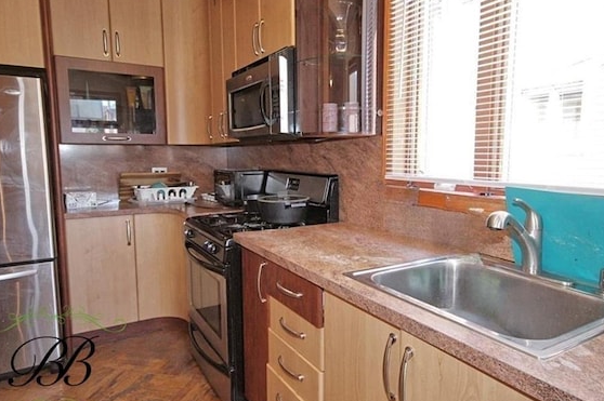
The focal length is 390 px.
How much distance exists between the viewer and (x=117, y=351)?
2.53 metres

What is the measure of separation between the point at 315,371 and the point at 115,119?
2.31 metres

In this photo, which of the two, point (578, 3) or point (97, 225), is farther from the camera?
point (97, 225)

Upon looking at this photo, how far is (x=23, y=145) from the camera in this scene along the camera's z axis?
2.15m

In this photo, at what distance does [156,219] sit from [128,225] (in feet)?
0.57

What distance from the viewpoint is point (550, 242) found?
43.6 inches

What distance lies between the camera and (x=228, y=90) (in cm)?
242

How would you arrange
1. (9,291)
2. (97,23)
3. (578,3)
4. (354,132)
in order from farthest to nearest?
(97,23)
(9,291)
(354,132)
(578,3)

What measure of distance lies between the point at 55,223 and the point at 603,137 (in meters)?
2.57

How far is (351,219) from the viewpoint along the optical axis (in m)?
2.00

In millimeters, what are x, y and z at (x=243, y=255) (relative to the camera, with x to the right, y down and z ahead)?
(-251, 236, 1703)

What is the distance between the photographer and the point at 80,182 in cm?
298

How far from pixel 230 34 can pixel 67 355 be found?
2174 mm

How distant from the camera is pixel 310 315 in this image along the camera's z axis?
4.11 ft

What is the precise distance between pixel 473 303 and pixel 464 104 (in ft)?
2.34

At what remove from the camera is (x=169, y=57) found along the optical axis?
112 inches

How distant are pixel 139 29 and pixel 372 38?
1784mm

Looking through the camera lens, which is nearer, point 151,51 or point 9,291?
point 9,291

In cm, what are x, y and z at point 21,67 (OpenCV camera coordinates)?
(-151, -72, 218)

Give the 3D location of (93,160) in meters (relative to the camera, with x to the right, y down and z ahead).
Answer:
(-1.55, -0.30, 3.01)

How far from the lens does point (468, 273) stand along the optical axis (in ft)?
4.16

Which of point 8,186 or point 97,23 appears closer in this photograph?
point 8,186

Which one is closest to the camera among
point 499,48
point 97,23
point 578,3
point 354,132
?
point 578,3
